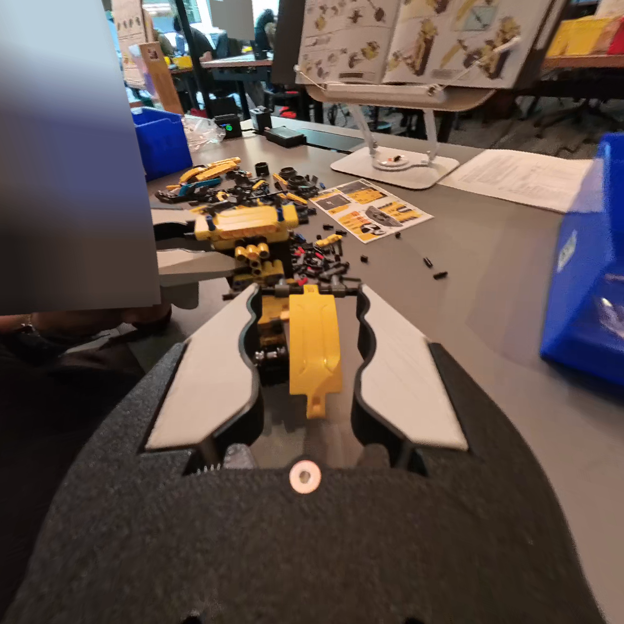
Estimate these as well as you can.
Looking through the camera, the point at 227,298 is about 19.3cm away.
As the crow flies, the point at 142,320 to the point at 519,186 is 59.1cm.
The range from the camera to the point at 142,320 is 24.1cm.
The real-world distance between the point at 566,141 and the point at 8,481 is approximately 387.5cm.
From the viewpoint of this photo, the point at 290,157 is 64.0cm away.
The nearer to the camera, of the point at 332,80 and the point at 566,141, is the point at 332,80.
